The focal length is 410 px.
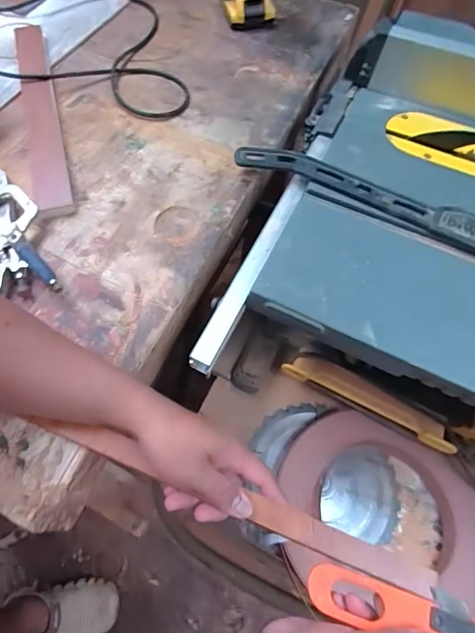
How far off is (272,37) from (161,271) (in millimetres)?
514

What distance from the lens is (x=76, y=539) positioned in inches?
42.02

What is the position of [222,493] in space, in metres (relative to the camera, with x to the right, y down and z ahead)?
(-0.015, 0.146, 0.351)

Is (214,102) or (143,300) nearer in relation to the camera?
(143,300)

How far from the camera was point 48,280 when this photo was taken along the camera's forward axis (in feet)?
1.43

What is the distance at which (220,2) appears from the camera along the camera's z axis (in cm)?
72.5

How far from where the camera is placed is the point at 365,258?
0.50 metres

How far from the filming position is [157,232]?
0.51m

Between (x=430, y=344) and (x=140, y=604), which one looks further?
(x=140, y=604)

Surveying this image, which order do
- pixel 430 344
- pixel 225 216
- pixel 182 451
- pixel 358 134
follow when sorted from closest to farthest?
1. pixel 182 451
2. pixel 430 344
3. pixel 225 216
4. pixel 358 134

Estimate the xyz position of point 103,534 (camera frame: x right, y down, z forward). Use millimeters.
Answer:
(-358, 571, 1078)

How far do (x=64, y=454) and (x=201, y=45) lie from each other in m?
0.69

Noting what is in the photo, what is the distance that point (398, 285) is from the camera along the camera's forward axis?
486mm

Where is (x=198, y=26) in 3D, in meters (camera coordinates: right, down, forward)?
(-0.073, -0.529, 0.718)

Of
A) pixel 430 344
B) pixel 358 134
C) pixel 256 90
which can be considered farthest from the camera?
pixel 256 90

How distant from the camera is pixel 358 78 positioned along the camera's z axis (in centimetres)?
63.4

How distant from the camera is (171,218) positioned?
52.4 centimetres

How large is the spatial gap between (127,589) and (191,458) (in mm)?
928

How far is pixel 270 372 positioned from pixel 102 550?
73.2cm

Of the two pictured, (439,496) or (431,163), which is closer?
(431,163)

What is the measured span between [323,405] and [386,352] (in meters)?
0.31

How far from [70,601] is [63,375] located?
910mm

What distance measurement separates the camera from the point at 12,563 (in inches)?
41.14
